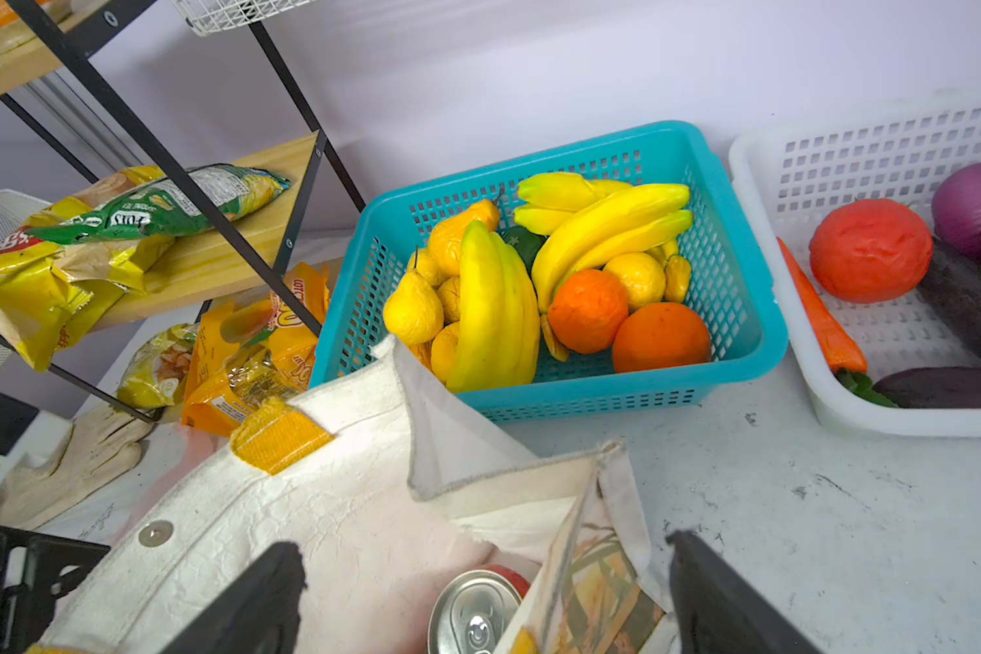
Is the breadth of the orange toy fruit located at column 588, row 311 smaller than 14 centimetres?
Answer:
yep
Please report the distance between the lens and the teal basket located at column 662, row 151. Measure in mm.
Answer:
That's 425 millimetres.
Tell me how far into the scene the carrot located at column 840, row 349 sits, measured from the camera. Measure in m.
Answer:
Approximately 0.317 metres.
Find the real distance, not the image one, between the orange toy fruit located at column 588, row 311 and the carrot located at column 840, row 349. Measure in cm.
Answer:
About 17.9 centimetres.
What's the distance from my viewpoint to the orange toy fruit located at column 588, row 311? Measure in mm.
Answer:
365 millimetres or so.
